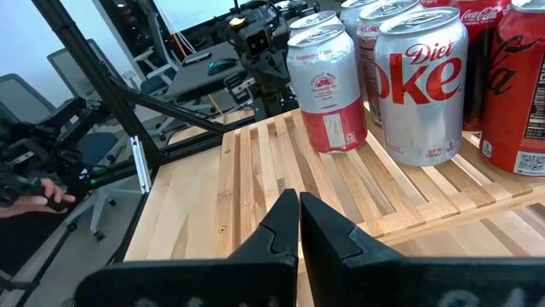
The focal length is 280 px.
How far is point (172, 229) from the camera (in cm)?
54.8
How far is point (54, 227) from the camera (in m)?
2.257
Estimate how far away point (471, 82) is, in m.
0.222
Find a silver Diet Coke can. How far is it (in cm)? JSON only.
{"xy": [300, 24], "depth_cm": 31.6}
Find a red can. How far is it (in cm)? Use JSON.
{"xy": [513, 119], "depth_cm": 18.6}
